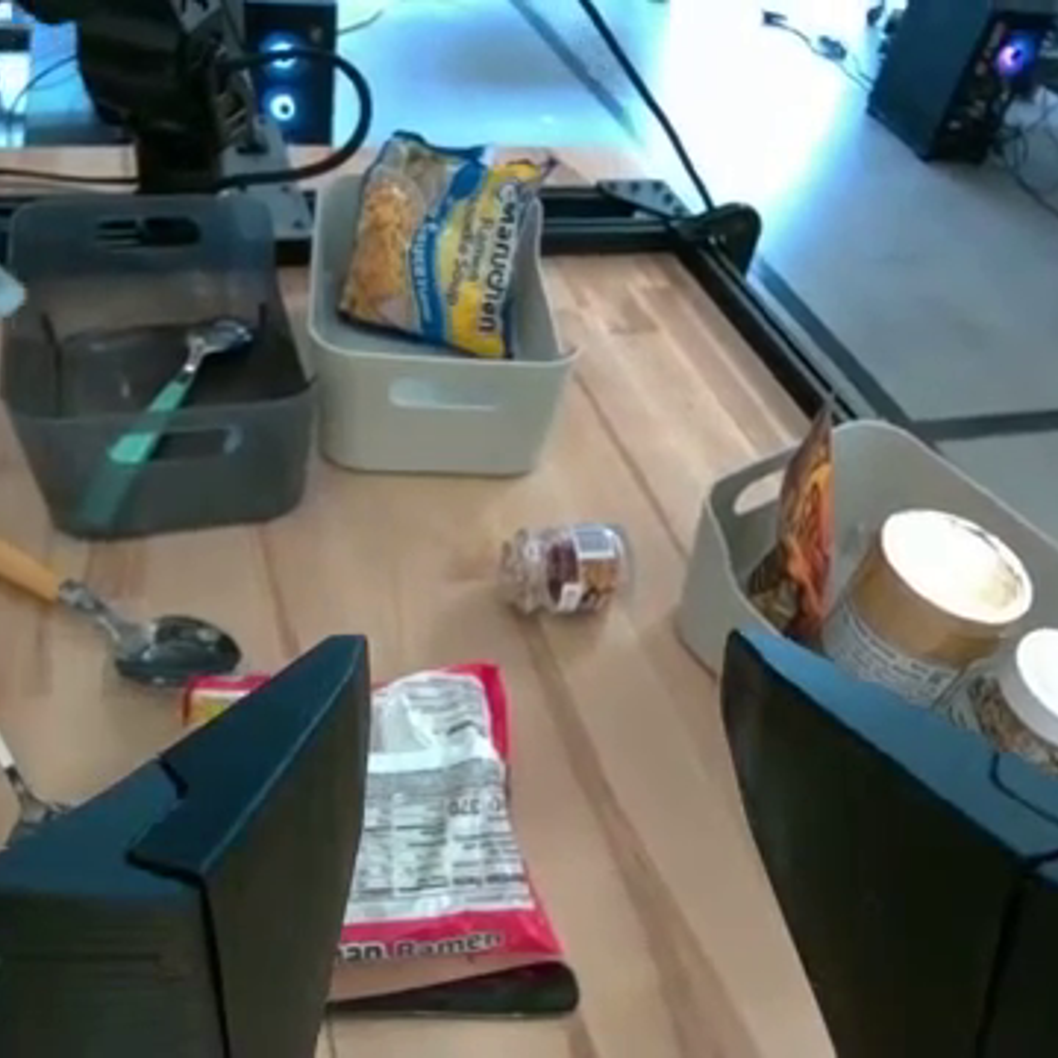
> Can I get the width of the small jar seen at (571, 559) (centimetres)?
Probably around 4.0 centimetres.
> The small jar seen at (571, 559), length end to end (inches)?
Probably 2.4 inches.
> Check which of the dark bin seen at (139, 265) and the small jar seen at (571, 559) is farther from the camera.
My answer is the dark bin.
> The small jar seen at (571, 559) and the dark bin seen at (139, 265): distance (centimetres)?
About 33.4 centimetres.
